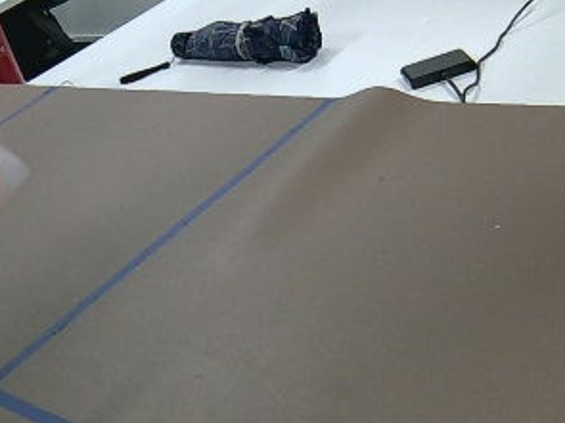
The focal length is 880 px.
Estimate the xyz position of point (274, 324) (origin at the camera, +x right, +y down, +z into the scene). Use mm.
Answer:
(-5, 67, 524)

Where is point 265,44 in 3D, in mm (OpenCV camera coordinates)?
(-24, -220, 1200)

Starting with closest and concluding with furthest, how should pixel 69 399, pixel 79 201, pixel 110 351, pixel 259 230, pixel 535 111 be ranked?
pixel 69 399, pixel 110 351, pixel 259 230, pixel 535 111, pixel 79 201

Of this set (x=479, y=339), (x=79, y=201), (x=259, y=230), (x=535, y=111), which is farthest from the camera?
(x=79, y=201)

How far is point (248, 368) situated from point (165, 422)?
0.185 ft

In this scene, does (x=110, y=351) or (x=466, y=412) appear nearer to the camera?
(x=466, y=412)

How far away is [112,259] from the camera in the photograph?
64.4cm

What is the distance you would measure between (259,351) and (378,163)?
0.695ft

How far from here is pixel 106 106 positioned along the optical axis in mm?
933

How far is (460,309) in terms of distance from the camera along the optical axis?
1.616ft

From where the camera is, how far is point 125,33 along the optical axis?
1545mm

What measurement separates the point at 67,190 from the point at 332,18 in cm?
64.2

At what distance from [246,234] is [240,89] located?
570 mm

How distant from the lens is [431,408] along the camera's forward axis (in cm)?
43.0

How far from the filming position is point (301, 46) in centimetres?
117.5

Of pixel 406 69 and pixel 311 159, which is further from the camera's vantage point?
pixel 406 69

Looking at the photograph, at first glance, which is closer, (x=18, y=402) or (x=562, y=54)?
(x=18, y=402)

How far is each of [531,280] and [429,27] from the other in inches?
28.54

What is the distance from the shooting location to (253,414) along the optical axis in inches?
18.08

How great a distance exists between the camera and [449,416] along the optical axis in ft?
1.390

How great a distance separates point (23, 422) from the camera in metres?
0.502

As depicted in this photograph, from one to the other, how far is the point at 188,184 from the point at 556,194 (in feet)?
0.946

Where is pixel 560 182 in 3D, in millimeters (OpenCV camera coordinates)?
(174, -17, 576)
